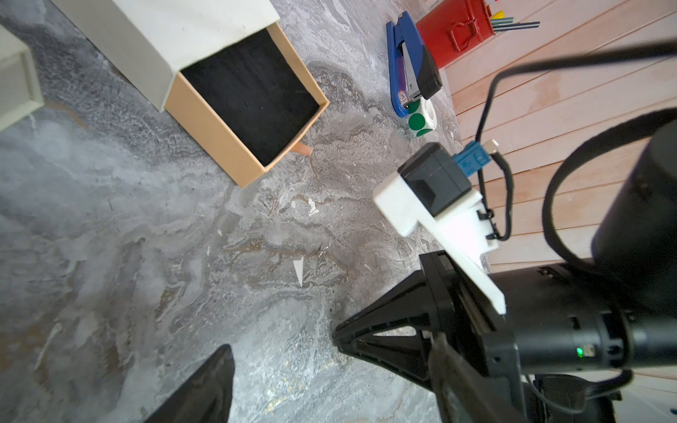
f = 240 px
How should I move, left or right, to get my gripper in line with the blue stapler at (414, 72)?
Right.

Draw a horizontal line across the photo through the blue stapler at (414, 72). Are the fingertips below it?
Yes.

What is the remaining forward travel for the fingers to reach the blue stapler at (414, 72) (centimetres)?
30.9 cm.

